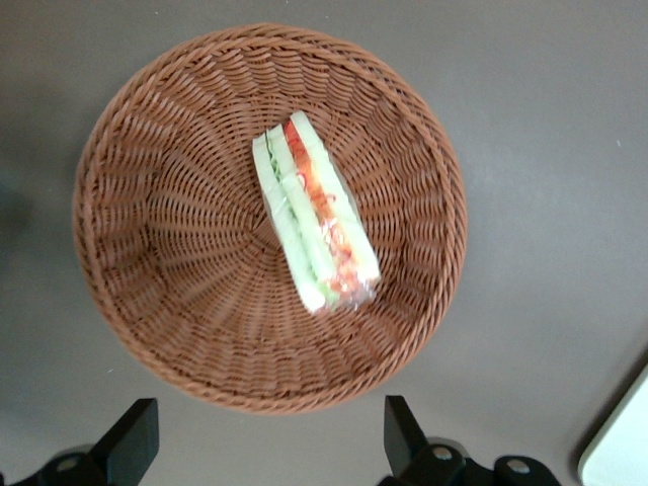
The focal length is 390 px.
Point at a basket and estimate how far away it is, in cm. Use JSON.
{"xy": [180, 255], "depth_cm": 33.4}
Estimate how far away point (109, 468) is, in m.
0.10
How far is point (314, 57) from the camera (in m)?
0.27
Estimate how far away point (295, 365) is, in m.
0.34
